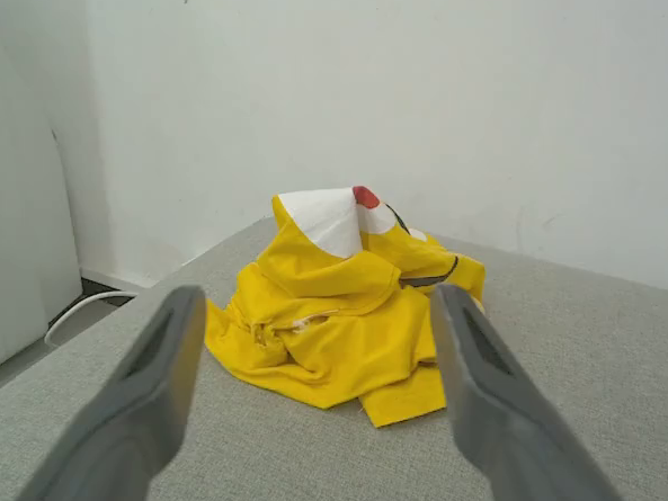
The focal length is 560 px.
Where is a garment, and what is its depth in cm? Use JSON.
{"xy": [318, 334], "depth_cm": 35.1}
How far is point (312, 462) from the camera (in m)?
0.310
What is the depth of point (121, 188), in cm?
102.4
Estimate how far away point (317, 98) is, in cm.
79.5
